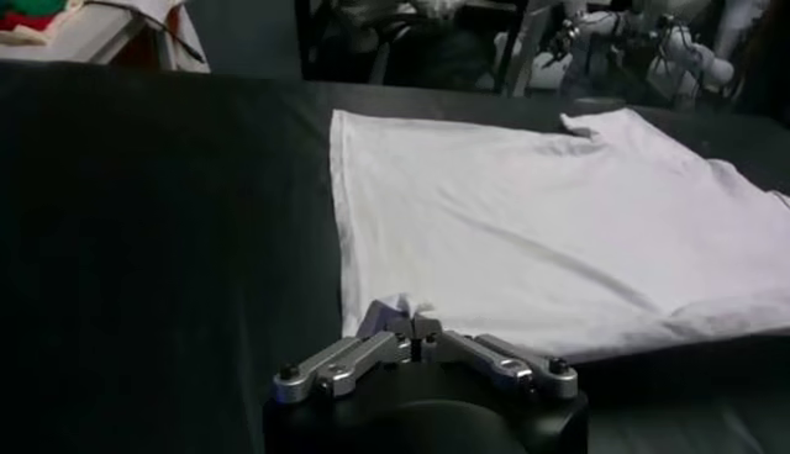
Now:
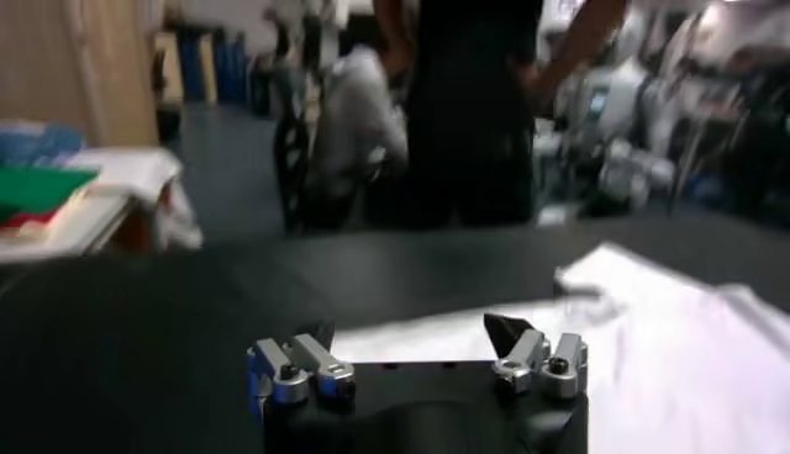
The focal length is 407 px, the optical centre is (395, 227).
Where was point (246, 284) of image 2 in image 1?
[247, 115]
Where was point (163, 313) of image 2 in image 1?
[163, 132]
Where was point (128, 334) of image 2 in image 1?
[129, 146]
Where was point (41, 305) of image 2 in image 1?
[44, 108]
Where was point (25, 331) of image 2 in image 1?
[30, 129]
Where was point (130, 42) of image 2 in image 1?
out of view
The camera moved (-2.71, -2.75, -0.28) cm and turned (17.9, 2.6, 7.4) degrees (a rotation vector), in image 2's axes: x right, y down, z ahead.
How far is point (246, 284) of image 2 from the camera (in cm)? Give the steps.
In image 1: (247, 115)
Lens distortion: small
Corrected for the turn = (247, 115) rotated by (-17.9, -2.6, -7.4) degrees = (225, 265)
Shift in x = 225 - 246 = -21 px
Pixels from centre = 225 - 395 = -170 px
Depth = (focal length * move right - pixels from centre * move ahead) / shift = (407 * (-2.71) - (-170) * (-0.28)) / (-21) = (-1102.97 - 47.6) / (-21) = -1150.57 / (-21) = 54.8 cm
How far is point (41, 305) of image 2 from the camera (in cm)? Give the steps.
In image 1: (44, 108)
Lens distortion: small
Corrected for the turn = (44, 108) rotated by (-17.9, -2.6, -7.4) degrees = (15, 284)
Shift in x = 15 - 41 = -26 px
Pixels from centre = 15 - 395 = -380 px
Depth = (focal length * move right - pixels from centre * move ahead) / shift = (407 * (-2.71) - (-380) * (-0.28)) / (-26) = (-1102.97 - 106.4) / (-26) = -1209.37 / (-26) = 46.5 cm
